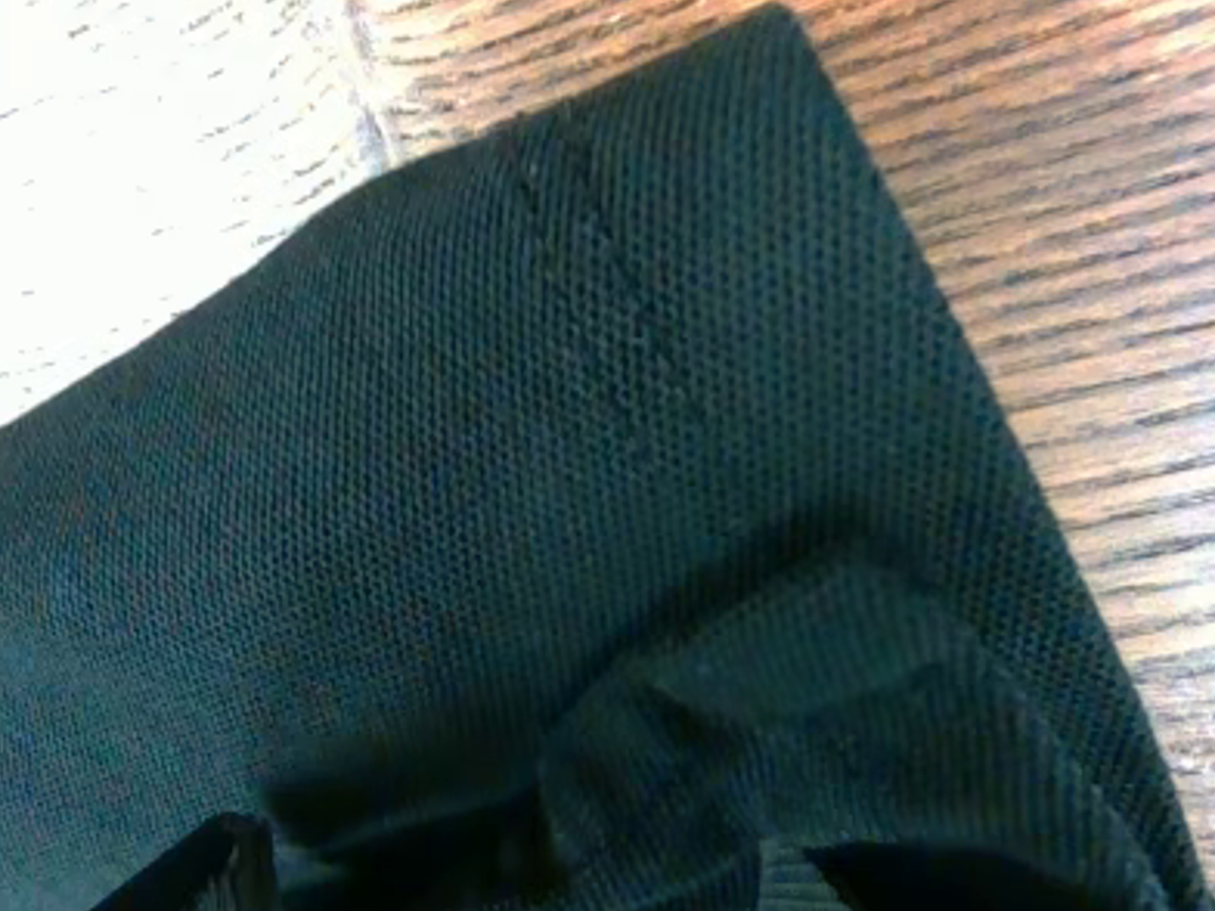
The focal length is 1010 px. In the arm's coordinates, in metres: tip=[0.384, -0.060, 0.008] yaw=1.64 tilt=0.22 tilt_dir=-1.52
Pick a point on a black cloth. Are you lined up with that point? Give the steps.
Black cloth: pixel (519, 565)
Where the gripper would land: (541, 791)
Error right in the picture ≈ -0.002 m
Error up in the picture ≈ 0.026 m
Picture right, in the arm's axes = (cos(yaw), sin(yaw)) = (cos(1.64), sin(1.64)) = (-0.069, 0.998)
Picture up, in the arm's axes = (-sin(yaw), cos(yaw)) = (-0.998, -0.069)
Move = error right × picture right + error up × picture up = -0.002 × (-0.069, 0.998) + 0.026 × (-0.998, -0.069) = (-0.026, -0.004) m
Target = tip + move = (0.384, -0.060) + (-0.026, -0.004) = (0.358, -0.064) m
Length of the move = √((-0.026)² + (-0.004)²) = 0.026 m
Lined up (within 0.02 m)? 0.026 ≥ 0.02, so no
